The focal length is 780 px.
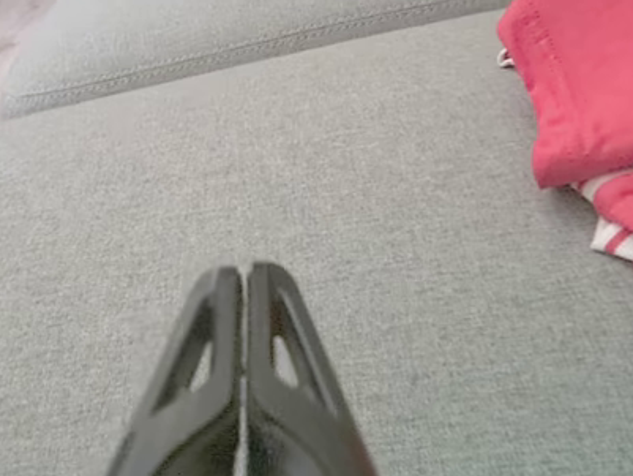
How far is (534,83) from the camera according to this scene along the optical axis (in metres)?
0.309

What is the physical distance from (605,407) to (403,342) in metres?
0.056

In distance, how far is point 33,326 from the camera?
265 mm

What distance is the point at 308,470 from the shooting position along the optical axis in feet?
0.237

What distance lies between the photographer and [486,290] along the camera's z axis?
0.796ft

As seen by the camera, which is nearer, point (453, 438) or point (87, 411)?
point (453, 438)

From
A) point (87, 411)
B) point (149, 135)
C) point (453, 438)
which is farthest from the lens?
point (149, 135)

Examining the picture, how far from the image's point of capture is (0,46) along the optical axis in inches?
81.62

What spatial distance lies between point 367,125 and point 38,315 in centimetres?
16.0

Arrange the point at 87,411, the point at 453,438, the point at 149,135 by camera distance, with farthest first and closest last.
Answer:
the point at 149,135 > the point at 87,411 > the point at 453,438

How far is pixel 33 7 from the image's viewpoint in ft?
7.805

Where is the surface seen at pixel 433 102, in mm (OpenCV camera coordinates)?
(51, -60, 351)

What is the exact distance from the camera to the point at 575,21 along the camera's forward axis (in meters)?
0.305

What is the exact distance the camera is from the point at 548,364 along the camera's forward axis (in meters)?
0.218

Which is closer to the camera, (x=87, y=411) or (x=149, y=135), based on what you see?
(x=87, y=411)

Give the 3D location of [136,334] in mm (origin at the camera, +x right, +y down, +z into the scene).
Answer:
(-59, 32, 252)

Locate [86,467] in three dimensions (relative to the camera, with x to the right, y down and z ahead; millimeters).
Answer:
(-65, 65, 214)

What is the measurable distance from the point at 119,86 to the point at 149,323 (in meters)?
0.424

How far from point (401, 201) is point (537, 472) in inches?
4.64

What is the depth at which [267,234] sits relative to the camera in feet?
0.932

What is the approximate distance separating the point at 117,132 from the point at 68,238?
105 millimetres

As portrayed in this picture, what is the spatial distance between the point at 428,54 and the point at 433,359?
22.4cm
